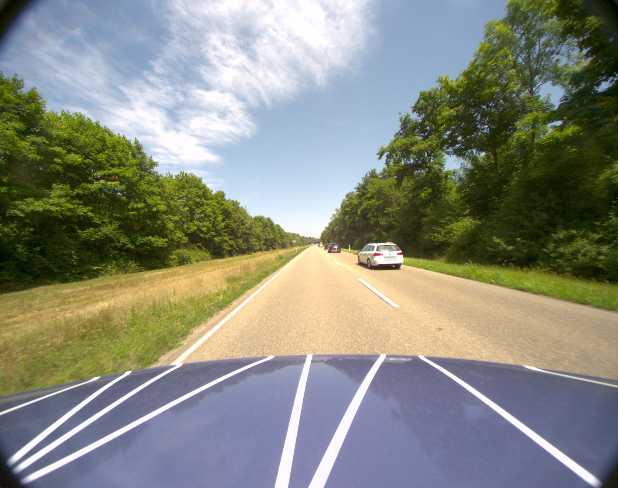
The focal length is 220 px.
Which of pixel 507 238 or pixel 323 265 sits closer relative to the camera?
pixel 507 238

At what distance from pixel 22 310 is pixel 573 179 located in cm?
2208

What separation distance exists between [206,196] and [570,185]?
3941 cm

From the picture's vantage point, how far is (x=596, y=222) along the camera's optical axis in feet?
27.2

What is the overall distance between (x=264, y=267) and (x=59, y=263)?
1343 centimetres

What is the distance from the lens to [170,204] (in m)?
29.5

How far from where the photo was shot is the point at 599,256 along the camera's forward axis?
747 cm

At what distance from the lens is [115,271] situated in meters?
18.2

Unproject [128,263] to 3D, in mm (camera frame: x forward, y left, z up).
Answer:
(19924, 16711, -1569)

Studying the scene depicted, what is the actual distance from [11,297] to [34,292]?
4.37 feet

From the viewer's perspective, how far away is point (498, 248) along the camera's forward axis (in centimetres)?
1088

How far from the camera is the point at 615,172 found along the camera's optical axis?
24.0 ft

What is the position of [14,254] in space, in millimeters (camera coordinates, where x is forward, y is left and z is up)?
(12874, 17559, -494)

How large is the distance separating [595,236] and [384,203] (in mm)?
26533

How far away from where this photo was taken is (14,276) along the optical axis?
42.4ft

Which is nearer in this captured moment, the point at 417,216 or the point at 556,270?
the point at 556,270

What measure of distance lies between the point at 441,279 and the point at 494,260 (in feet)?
19.2

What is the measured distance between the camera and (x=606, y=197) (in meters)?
7.53

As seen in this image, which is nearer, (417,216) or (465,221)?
(465,221)

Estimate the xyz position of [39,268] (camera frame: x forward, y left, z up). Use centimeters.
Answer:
(1331, 1659, -138)

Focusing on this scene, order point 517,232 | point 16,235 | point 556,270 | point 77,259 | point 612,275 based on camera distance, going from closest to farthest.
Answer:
point 612,275, point 556,270, point 517,232, point 16,235, point 77,259

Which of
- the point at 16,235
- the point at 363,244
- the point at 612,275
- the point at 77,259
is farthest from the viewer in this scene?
the point at 363,244

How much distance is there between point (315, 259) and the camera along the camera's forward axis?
2238 centimetres
